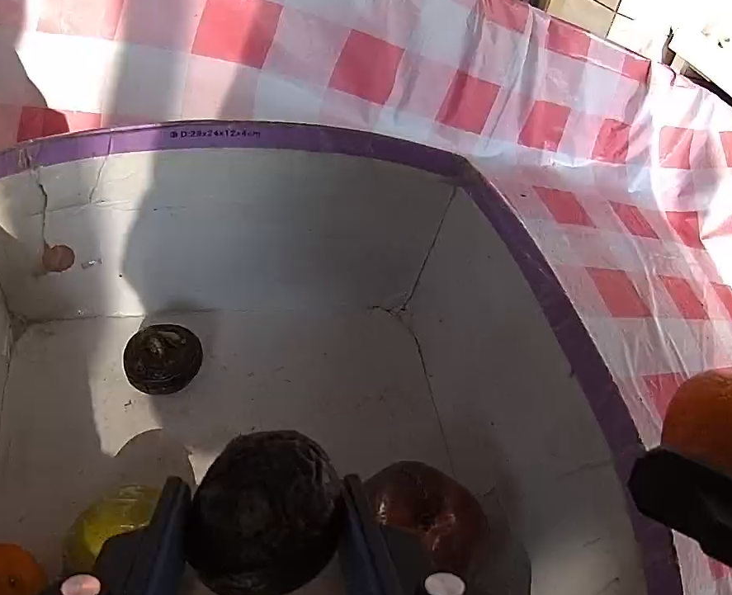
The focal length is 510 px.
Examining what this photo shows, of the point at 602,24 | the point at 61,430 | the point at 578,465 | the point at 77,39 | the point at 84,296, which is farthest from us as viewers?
the point at 602,24

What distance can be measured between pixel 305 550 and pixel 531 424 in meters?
0.138

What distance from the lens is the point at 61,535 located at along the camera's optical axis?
0.178m

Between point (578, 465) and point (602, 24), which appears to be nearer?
point (578, 465)

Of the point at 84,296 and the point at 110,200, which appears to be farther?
the point at 84,296

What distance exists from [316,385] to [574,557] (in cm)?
15.6

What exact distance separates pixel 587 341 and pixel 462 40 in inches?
12.47

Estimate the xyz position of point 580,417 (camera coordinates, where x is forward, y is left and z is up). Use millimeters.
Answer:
(178, -83, -42)

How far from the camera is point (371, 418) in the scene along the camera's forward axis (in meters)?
0.261

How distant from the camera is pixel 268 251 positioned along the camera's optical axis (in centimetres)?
26.1

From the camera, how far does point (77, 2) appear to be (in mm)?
254

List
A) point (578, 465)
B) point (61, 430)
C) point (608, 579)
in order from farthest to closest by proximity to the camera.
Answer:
point (61, 430) → point (578, 465) → point (608, 579)

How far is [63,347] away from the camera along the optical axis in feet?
0.775

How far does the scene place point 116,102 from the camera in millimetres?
297

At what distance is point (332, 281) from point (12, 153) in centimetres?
17.9

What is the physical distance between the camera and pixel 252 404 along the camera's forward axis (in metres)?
0.248

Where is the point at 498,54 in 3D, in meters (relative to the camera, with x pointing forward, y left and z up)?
(0.412, -0.126, 0.219)

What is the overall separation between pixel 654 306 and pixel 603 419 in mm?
304

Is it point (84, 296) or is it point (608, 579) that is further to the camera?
point (84, 296)

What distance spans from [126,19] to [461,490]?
34.0 centimetres

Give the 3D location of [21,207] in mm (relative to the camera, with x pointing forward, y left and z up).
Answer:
(190, 152, 46)

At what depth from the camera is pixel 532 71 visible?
17.22 inches

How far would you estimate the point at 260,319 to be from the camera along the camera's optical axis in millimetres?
282
